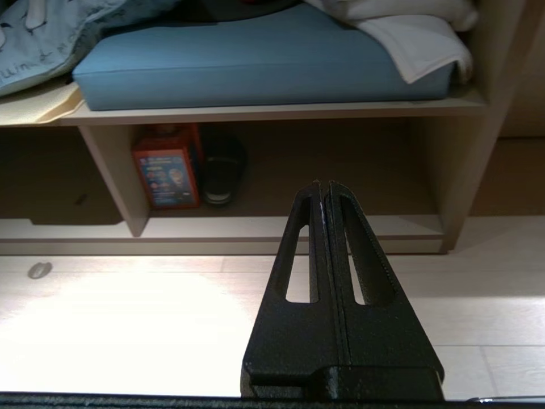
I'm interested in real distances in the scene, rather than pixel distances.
Query: Any idea how far point 128,367 is from point 481,389?
Result: ~28.7in
Query: farther from camera: point 269,229 or point 209,141?
Result: Point 209,141
Query: Report the depth value at point 128,367.
Result: ~31.8in
Query: Need depth of point 149,280 from the camera.
Result: ~38.2in
Query: Tell me if point 364,171 is nearer to the camera than 30in. (Y/N)
Result: N
Query: Estimate how far point 269,229 lies from point 364,171 in the physical scene.
Result: ~13.8in
